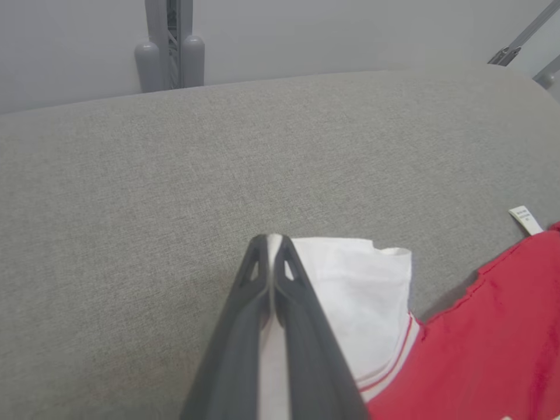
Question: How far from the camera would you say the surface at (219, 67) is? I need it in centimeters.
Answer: 54.2 centimeters

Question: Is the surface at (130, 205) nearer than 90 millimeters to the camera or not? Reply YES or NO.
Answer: NO

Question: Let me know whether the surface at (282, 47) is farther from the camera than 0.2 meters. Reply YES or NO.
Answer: YES

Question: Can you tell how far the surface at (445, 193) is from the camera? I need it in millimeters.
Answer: 285 millimeters

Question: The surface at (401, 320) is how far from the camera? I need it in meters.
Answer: 0.167 meters

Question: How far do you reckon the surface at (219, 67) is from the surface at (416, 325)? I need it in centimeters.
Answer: 53.5 centimeters

